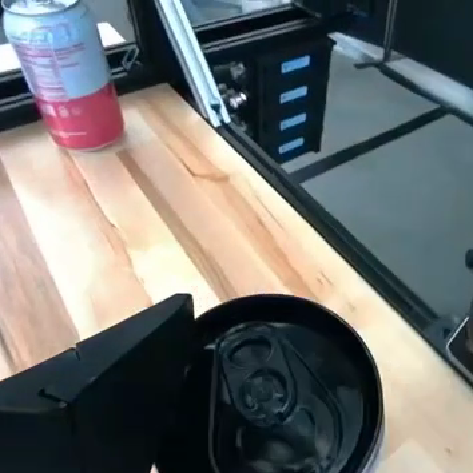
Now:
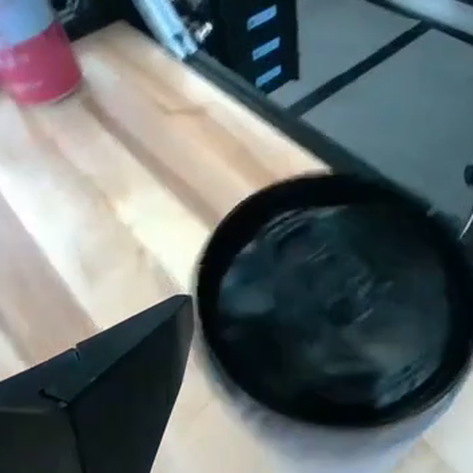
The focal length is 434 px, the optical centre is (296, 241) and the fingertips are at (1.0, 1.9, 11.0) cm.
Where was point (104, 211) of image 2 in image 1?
[121, 261]
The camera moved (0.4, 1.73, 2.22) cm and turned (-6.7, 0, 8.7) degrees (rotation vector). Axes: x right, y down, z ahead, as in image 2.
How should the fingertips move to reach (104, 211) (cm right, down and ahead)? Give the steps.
In image 1: (121, 261)
Lens distortion: small
Without the rotation = (121, 261) rotated by (6.7, 0, -8.7) degrees = (123, 237)
Shift in y = 237 − 211 = 26 px
Pixels from centre = 237 − 241 = -4 px
Depth = (focal length × move down − pixels from centre × move ahead) ÷ shift = (434 × 1.73 − (-4) × 2.22) ÷ 26 = (750.82 − (-8.88)) ÷ 26 = 759.7 ÷ 26 = 29.2 cm
Right of the camera = (x − centre x) × depth ÷ focal length = (104 − 296) × 29.2 ÷ 434 = -12.9 cm
Down from the camera = (y − centre y) × depth ÷ focal length = (211 − 241) × 29.2 ÷ 434 = -2.0 cm
Offset = (right, down, depth) − fingertips = (-12.9, -2.0, 29.2) − (1.0, 1.9, 11.0) = (-13.9, -3.9, 18.2) cm
Between the fingers? no
